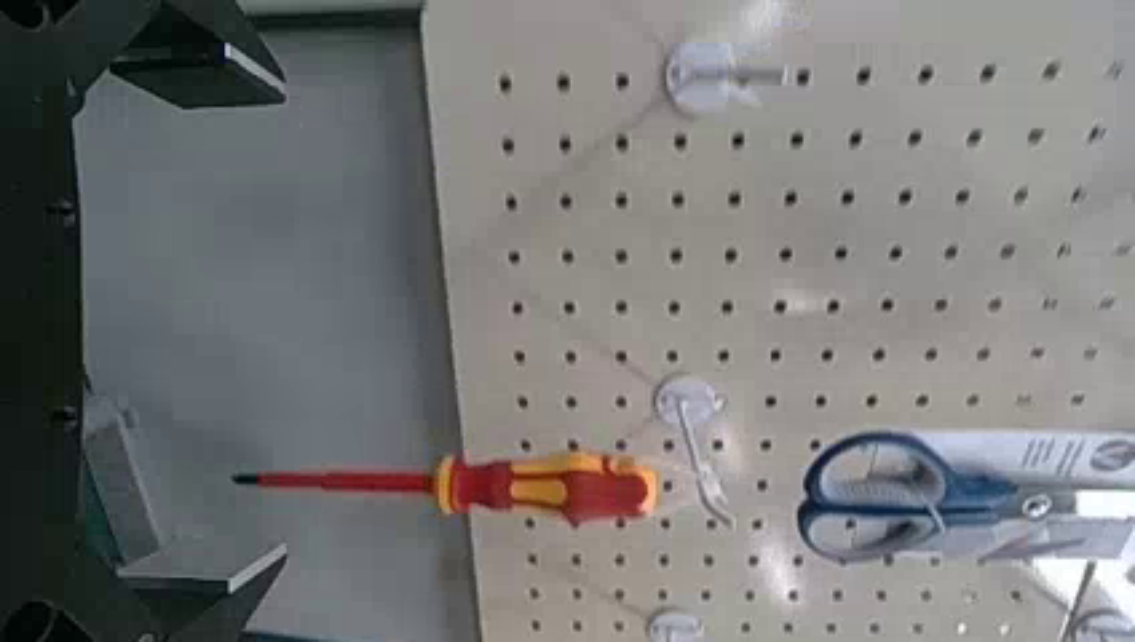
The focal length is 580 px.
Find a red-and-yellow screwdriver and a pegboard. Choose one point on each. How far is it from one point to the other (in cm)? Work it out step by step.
Red-and-yellow screwdriver: pixel (590, 488), depth ≈ 25.4 cm
Pegboard: pixel (849, 247), depth ≈ 30.4 cm
Gap across the image ≈ 17.8 cm
Depth gap = 30.4 − 25.4 = 5.0 cm
Distance = √(gap across the image² + depth gap²) = √(17.8² + 5.0²) = 18.5 cm
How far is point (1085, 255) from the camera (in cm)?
30.1
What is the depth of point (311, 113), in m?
0.32
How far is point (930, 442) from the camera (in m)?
0.25
